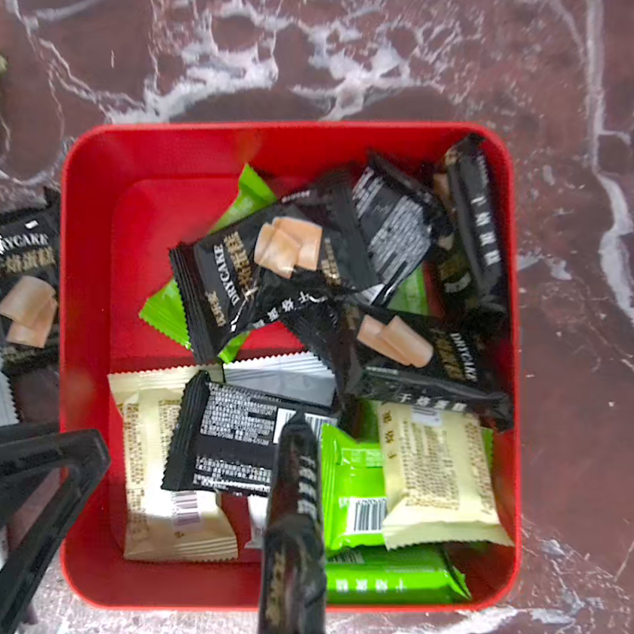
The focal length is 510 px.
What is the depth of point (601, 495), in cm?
25.9
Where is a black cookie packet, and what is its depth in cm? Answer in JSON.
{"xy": [284, 260], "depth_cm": 22.2}
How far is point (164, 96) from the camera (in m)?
0.267
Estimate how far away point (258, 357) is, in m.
0.258
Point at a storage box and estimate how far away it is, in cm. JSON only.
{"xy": [149, 182], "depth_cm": 26.3}
